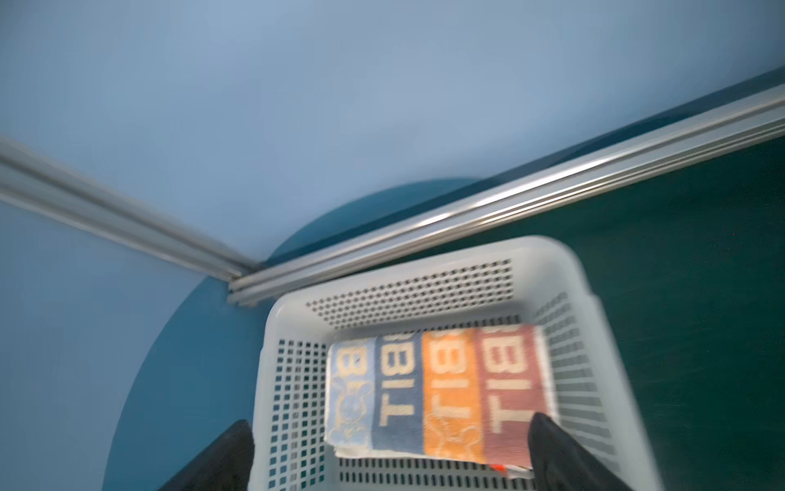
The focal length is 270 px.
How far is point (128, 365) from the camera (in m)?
0.305
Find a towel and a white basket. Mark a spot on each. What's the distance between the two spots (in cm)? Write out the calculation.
Towel: pixel (437, 394), depth ≈ 30.0 cm
White basket: pixel (519, 280), depth ≈ 28.5 cm
Offset in the image plane ≈ 14.4 cm
Depth offset = 30.0 − 28.5 = 1.5 cm
Total distance = √(offset in the image plane² + depth offset²) = √(14.4² + 1.5²) = 14.5 cm
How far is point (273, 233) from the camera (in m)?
0.412
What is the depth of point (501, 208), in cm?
32.9
